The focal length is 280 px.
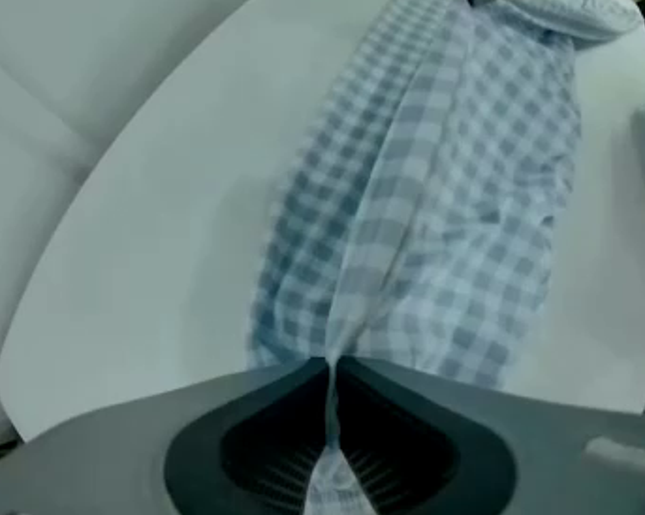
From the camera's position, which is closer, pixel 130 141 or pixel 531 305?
pixel 531 305

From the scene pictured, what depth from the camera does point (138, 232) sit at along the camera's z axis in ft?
0.699

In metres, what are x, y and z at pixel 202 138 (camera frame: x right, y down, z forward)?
(-0.107, -0.103, 0.225)

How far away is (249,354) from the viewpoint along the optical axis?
7.49 inches

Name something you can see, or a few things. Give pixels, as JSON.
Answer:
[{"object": "checked cloth", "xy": [337, 495]}, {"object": "pants", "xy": [425, 156]}]

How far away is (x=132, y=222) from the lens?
0.704 ft

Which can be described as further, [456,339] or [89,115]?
[89,115]

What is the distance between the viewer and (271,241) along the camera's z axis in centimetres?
19.6

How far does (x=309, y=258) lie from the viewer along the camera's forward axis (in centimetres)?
20.1

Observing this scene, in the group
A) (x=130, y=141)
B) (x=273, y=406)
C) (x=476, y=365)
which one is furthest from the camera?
(x=130, y=141)

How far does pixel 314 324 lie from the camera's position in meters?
0.193

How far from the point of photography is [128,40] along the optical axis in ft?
0.724

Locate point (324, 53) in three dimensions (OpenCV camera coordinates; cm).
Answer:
(0.0, -20.0, 23.7)

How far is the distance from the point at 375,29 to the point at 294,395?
1.069 feet

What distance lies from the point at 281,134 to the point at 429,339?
0.647 feet

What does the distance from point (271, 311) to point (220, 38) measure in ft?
0.941

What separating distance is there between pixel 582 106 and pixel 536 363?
0.287 meters

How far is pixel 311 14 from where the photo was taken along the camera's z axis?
0.812 ft
